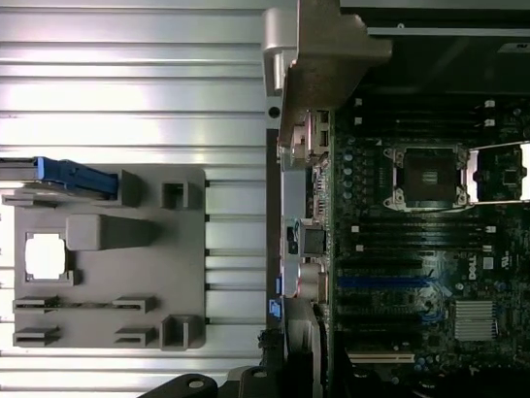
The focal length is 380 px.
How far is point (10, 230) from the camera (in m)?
0.445
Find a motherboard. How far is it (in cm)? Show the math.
Pixel: (434, 203)
Opposite edges: (433, 99), (438, 373)
Size in the image = sqrt((438 - 433)^2 + (373 - 99)^2) = 274 px
Real size: about 30.6 cm
Depth = focal length * real size / size in the image = 380 * 30.6 / 274 = 42.4 cm
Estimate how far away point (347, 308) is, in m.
0.426
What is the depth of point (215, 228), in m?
0.444
